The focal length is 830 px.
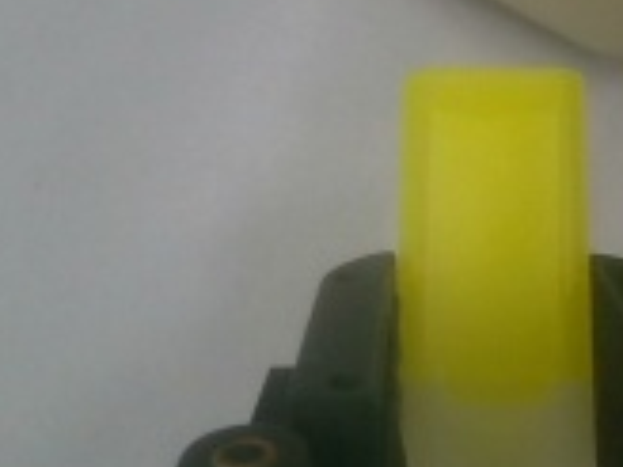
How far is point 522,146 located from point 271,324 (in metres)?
0.062

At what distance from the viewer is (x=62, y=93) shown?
152mm

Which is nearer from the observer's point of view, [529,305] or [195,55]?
[529,305]

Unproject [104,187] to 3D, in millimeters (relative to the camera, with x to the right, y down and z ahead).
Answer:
(-34, -7, 145)

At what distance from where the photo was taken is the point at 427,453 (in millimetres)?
84

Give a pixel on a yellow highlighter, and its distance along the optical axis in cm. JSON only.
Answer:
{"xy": [491, 389], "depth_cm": 8.2}

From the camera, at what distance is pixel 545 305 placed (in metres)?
0.083

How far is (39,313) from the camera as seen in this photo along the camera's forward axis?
0.138 meters

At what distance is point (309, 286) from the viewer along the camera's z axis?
0.137 metres

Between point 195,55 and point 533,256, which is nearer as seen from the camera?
point 533,256

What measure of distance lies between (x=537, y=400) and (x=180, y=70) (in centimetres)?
9.6

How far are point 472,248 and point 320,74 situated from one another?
0.075 metres

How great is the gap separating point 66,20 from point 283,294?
6.5 cm

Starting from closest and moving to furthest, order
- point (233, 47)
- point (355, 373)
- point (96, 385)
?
point (355, 373) → point (96, 385) → point (233, 47)

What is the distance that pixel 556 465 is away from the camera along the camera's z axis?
0.269ft

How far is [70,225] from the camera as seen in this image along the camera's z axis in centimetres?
14.3

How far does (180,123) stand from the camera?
0.488 feet

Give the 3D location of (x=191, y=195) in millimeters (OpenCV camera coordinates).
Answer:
(-20, -6, 144)
